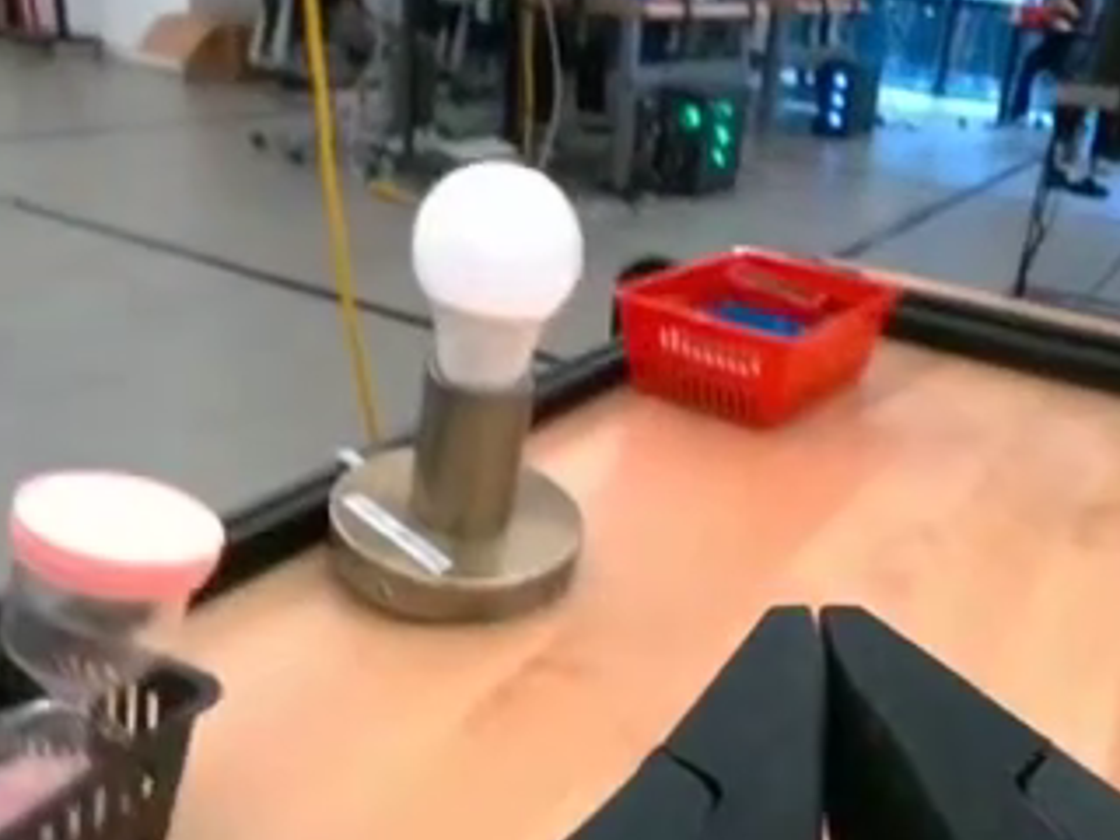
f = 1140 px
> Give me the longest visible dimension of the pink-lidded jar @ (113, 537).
5 cm
